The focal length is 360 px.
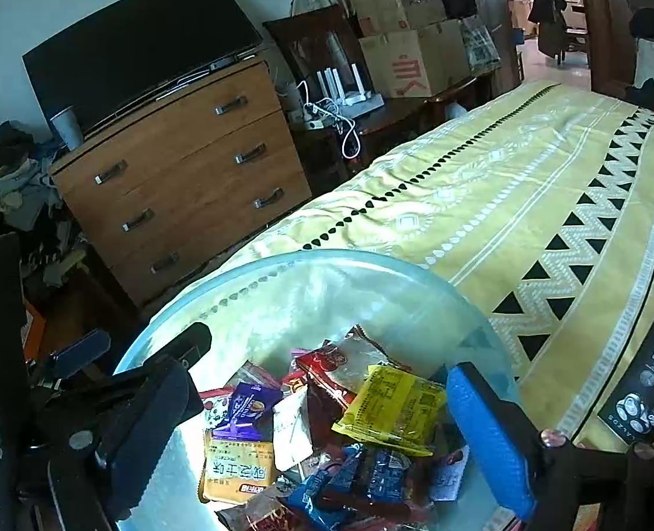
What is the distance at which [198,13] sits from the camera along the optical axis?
1047 millimetres

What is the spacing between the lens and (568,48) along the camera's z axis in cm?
291.5

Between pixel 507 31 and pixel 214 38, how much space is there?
7.123 ft

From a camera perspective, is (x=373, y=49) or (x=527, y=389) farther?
(x=373, y=49)

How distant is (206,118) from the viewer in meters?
1.00

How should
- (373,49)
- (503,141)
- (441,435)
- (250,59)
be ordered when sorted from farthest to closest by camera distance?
(373,49), (250,59), (503,141), (441,435)

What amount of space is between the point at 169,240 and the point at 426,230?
0.85 m

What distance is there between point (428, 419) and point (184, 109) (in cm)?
104.7

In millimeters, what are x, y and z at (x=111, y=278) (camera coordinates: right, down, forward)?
(-723, 43, 1056)

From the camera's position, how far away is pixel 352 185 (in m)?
0.70

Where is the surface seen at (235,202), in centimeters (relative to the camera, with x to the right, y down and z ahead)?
(-30.6, -21.1, 116.9)

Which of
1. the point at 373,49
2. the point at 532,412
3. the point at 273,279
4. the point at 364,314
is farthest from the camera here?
the point at 373,49

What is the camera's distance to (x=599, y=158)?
0.58m

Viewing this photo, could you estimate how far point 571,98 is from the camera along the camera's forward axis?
814 millimetres

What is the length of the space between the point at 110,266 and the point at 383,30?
4.841 ft

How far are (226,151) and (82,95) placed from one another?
569mm

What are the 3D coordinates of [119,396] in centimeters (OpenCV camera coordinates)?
(-8.4, 5.3, 12.2)

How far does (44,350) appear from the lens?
0.72 metres

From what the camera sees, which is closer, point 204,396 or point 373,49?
point 204,396

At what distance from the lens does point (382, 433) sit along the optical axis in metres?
0.26

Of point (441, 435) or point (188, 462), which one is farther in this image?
point (188, 462)

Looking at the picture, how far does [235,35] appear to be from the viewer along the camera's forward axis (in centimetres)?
110.3

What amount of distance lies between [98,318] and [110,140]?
56.4cm
